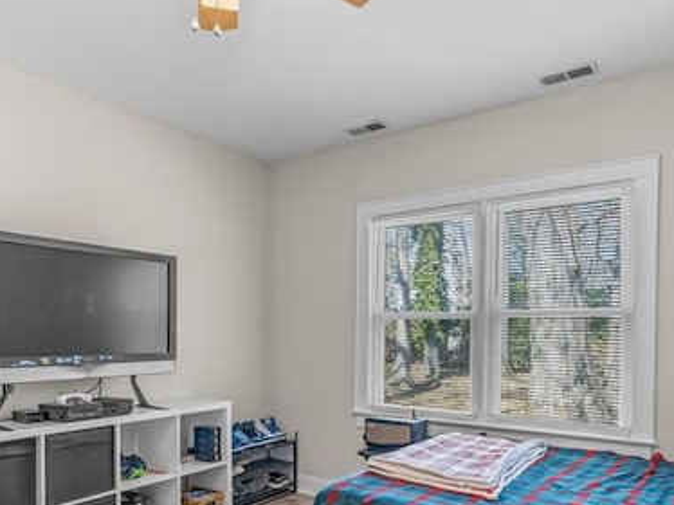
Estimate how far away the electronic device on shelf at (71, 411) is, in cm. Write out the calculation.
Opposite edges: (41, 413), (103, 410)
Real size ≈ 31.7 cm
Size in the image = √((103 - 41)² + (413 - 410)²) = 62 px
Focal length ≈ 540 px
Distance from the camera = focal length × real size / size in the image = 540 × 31.7 / 62 = 276.1 cm
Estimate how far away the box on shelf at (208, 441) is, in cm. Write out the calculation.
Opposite edges: (206, 424), (206, 461)
Real size ≈ 23.9 cm
Size in the image = 461 - 424 = 37 px
Distance from the camera = focal length × real size / size in the image = 540 × 23.9 / 37 = 348.8 cm
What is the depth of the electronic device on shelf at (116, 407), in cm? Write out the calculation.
Opposite edges: (94, 400), (132, 400)
Real size ≈ 21.1 cm
Size in the image = 132 - 94 = 38 px
Distance from the camera = focal length × real size / size in the image = 540 × 21.1 / 38 = 299.8 cm
